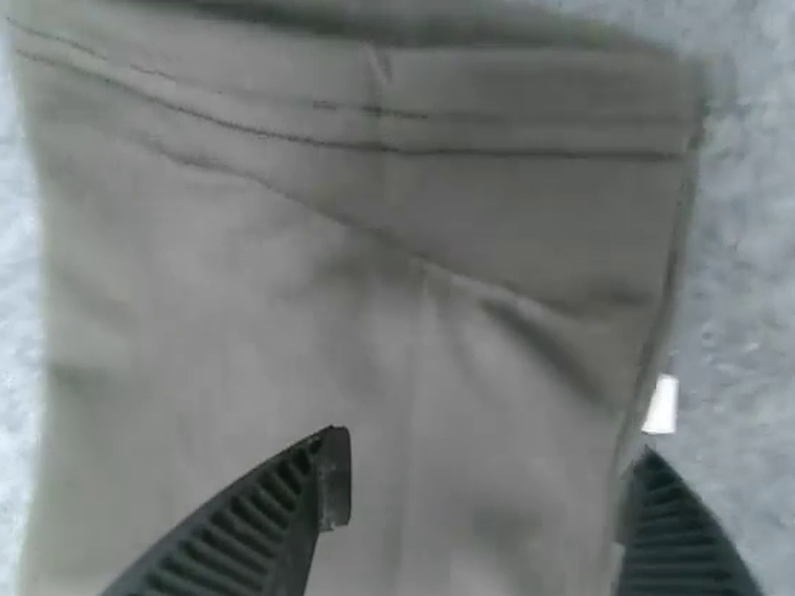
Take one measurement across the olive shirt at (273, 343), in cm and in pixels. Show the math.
Real size ~ 16.6 cm
Edges: (46, 343), (664, 343)
Size in pixels = 664 - 46 = 618 px
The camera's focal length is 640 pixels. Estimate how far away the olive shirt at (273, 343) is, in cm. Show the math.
Depth = focal length * real size / size in pixels = 640 * 16.6 / 618 = 17.2 cm
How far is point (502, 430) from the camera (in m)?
0.157
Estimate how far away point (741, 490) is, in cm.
16.5
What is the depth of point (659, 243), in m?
0.147
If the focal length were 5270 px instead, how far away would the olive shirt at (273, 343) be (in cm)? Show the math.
Depth = focal length * real size / size in pixels = 5270 * 16.6 / 618 = 141.6 cm
